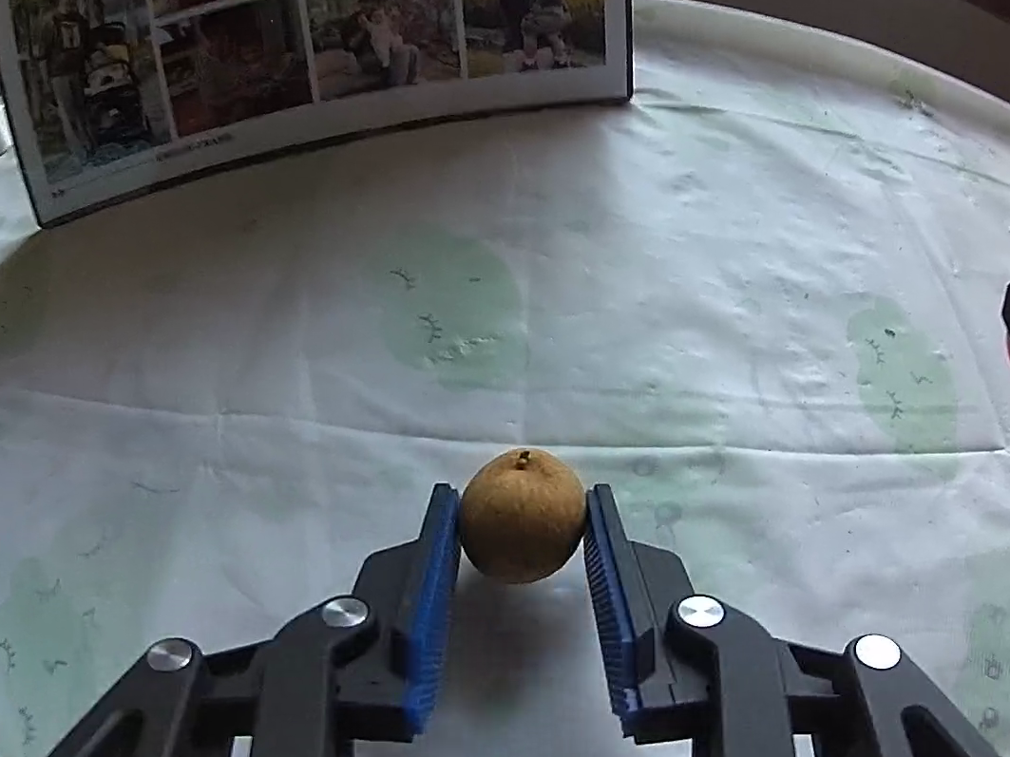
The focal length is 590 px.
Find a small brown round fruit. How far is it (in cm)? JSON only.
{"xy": [524, 515], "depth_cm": 10.5}
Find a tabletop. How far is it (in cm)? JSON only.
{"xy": [714, 266], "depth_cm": 19.1}
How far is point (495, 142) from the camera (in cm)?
23.3
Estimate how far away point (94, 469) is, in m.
0.13
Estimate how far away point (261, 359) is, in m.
0.16
